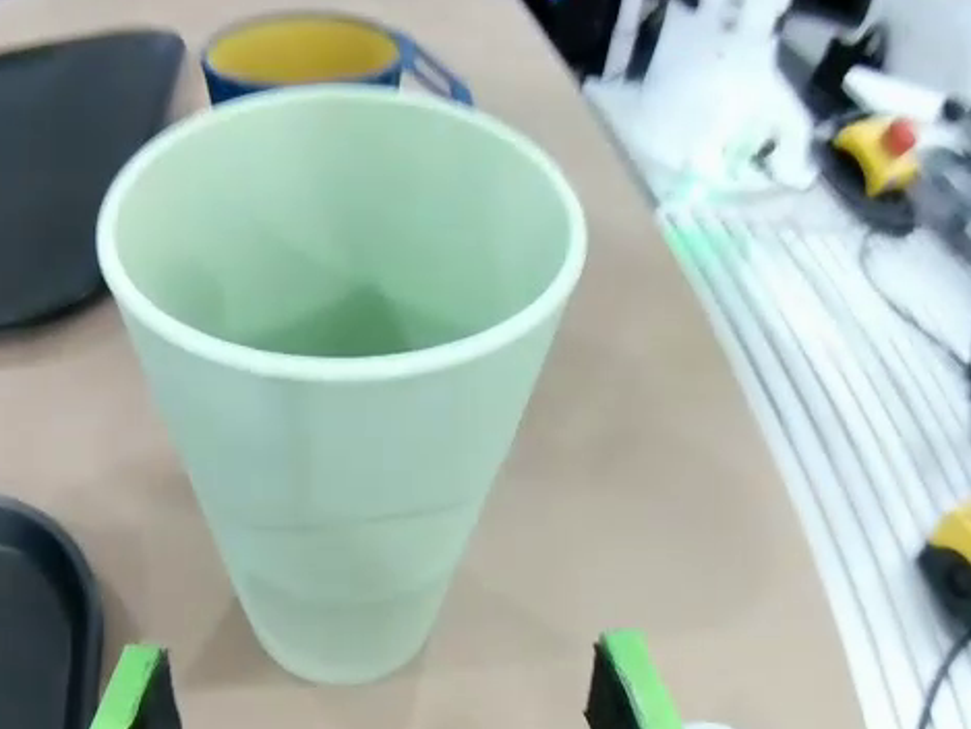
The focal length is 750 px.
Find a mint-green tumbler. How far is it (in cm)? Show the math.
Location: (344, 261)
Endpoints: (277, 92), (467, 538)
Size in the image = sqrt((467 - 277)**2 + (538 - 92)**2) = 485 px
Actual size ~ 10.6 cm
Distance = focal length * actual size / size in the image = 750 * 10.6 / 485 = 16.4 cm
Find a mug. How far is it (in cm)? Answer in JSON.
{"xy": [288, 48], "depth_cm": 27.6}
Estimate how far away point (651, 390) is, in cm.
31.8
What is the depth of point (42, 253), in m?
0.351
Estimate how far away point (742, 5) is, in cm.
53.5
